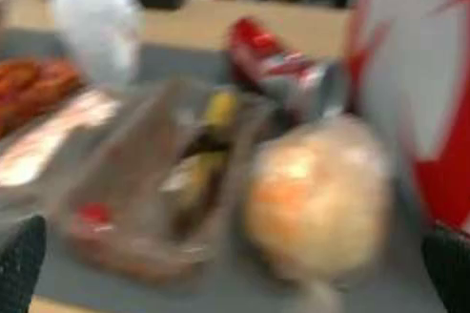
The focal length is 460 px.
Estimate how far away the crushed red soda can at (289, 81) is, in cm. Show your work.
Real size ≈ 12.0 cm
Opposite edges: (227, 43), (338, 111)
Size in the image = √((338 − 227)² + (111 − 43)²) = 130 px
Depth = focal length × real size ÷ size in the image = 460 × 12.0 ÷ 130 = 42.5 cm
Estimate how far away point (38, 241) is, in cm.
11.8
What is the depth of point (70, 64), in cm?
46.7
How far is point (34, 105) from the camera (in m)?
0.42
